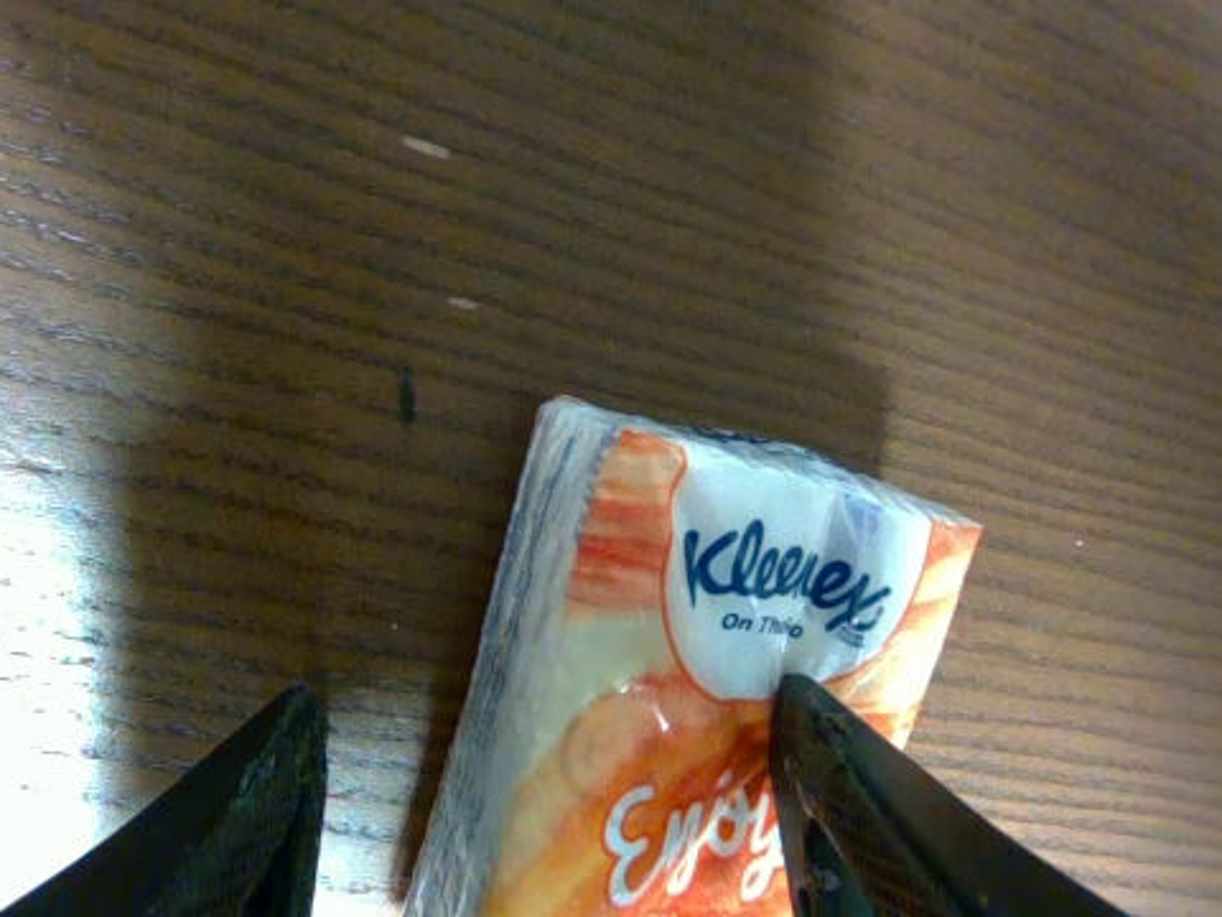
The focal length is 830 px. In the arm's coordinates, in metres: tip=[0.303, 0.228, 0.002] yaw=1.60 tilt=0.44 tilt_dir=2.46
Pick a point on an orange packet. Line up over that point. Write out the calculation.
Orange packet: at (719, 564)
Going straight down, the gripper lands at: (530, 758)
Error right in the picture ≈ 0.016 m
Error up in the picture ≈ 0.025 m
Picture right, in the arm's axes = (cos(yaw), sin(yaw)) = (cos(1.60), sin(1.60)) = (-0.029, 1.000)
Picture up, in the arm's axes = (-sin(yaw), cos(yaw)) = (-1.000, -0.029)
Move = error right * picture right + error up * picture up = 0.016 * (-0.029, 1.000) + 0.025 * (-1.000, -0.029) = (-0.025, 0.015) m
Goal = tip + move = (0.303, 0.228) + (-0.025, 0.015) = (0.278, 0.243) m
Distance to move = sqrt((-0.025)^2 + 0.015^2) = 0.029 m
Already lined up (within 0.02 m)? 0.029 >= 0.02, so no
